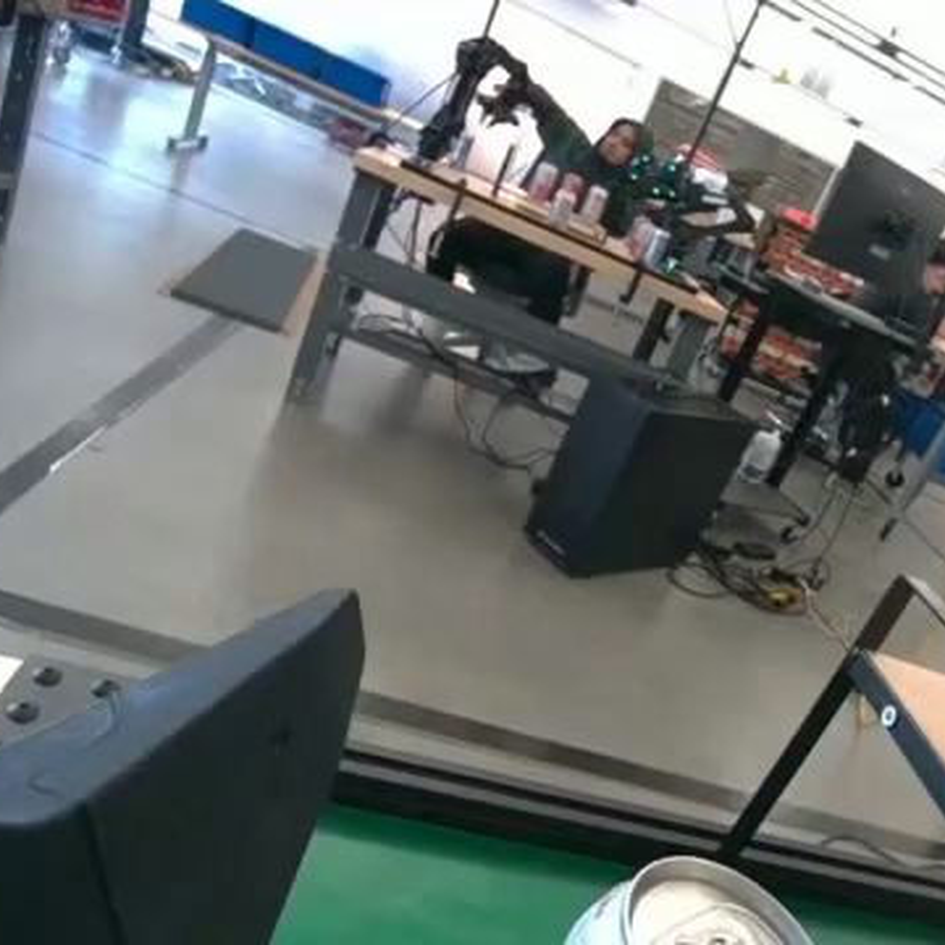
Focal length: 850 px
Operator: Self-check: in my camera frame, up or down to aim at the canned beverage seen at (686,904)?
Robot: down
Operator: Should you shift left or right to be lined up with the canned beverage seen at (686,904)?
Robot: right
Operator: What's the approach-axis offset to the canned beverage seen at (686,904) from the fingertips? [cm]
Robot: 18.1
